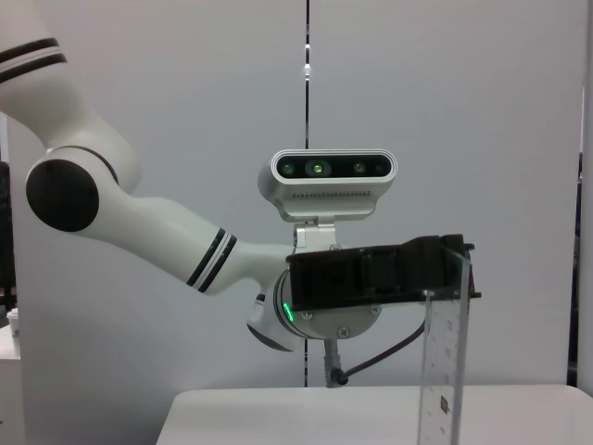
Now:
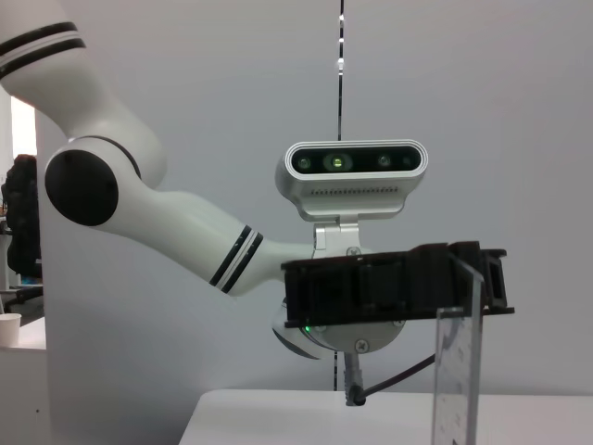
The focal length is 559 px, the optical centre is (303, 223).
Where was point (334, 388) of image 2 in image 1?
[305, 385]
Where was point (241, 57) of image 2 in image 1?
[210, 66]
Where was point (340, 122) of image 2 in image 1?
[307, 127]
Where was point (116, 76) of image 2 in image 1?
[86, 85]
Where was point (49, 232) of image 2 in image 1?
[21, 239]
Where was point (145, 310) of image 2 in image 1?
[119, 313]
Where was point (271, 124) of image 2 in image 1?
[240, 131]
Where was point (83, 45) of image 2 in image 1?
[65, 60]
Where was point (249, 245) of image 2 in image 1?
[224, 246]
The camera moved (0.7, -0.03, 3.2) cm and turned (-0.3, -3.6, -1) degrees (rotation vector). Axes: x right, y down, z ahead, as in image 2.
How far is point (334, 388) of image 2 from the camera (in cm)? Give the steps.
Match in image 1: (305, 385)
Lens distortion: small
Corrected for the turn = (305, 385) rotated by (0.3, 3.6, 1) degrees = (337, 382)
Disparity in y = 382 - 388 = -6 px, too small to triangulate
Depth ≈ 85.2 cm
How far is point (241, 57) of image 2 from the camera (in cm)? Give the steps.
Match in image 1: (210, 66)
Lens distortion: small
Corrected for the turn = (210, 66) rotated by (0.3, 3.6, 1) degrees = (248, 63)
Disparity in x = 248 - 241 = 7 px, too small to triangulate
Depth ≈ 77.3 cm
